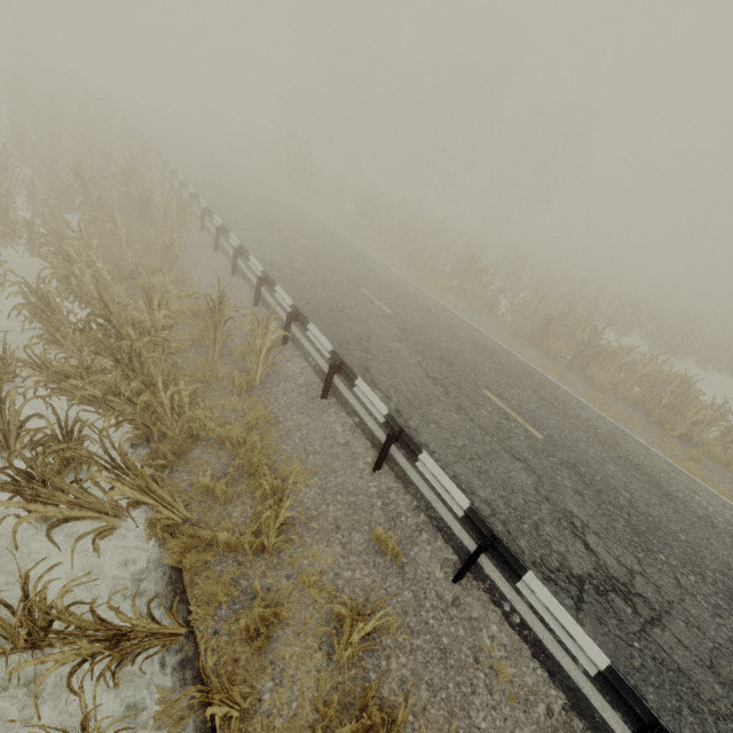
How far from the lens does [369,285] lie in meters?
13.5

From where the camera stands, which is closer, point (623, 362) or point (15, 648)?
point (15, 648)

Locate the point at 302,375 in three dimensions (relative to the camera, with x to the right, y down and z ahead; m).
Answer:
(-1.39, 0.19, 8.00)

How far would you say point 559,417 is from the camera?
9266mm

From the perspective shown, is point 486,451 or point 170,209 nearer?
point 486,451

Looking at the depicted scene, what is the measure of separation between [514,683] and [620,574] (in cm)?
267

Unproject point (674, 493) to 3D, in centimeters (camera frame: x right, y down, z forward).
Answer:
(667, 275, 795)

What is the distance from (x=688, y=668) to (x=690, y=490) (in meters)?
4.90

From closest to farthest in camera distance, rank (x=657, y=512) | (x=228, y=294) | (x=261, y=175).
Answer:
(x=657, y=512), (x=228, y=294), (x=261, y=175)

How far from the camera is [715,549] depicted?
6.74 metres

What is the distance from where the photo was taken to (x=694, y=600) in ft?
18.3

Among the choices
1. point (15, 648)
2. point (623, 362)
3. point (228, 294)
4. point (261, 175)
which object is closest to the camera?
point (15, 648)

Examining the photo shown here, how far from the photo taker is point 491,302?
15.9m

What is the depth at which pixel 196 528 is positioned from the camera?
4.38 m

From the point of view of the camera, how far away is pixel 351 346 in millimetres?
9289

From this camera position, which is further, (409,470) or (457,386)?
(457,386)

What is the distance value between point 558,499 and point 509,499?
1.07 m

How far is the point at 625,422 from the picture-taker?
10703 millimetres

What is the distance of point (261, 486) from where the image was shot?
17.3 ft

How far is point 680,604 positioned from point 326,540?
538cm
